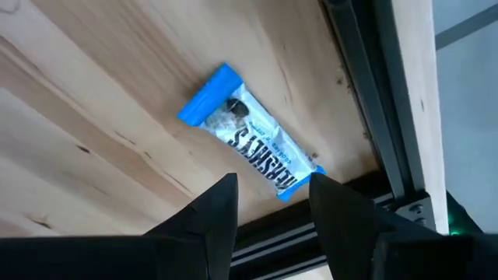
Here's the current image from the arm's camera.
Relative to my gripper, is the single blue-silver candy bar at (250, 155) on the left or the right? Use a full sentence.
From the hand's current position, the single blue-silver candy bar at (250, 155) is to the left.
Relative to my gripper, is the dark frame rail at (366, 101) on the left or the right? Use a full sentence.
From the hand's current position, the dark frame rail at (366, 101) is to the right.
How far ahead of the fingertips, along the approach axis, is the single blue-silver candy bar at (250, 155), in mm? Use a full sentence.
Depth-wise, along the approach, the single blue-silver candy bar at (250, 155) lies in front of the fingers by 30 mm.
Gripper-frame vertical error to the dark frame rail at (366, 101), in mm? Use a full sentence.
The TCP, moving up or down in the end effector's frame to center on the dark frame rail at (366, 101), needs to go 31 mm up.
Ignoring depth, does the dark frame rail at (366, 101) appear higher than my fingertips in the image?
Yes.
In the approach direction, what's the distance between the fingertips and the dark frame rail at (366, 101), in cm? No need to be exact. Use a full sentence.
Counting only the direction the gripper points, the dark frame rail at (366, 101) is ahead of the jaw tips by 2 cm.
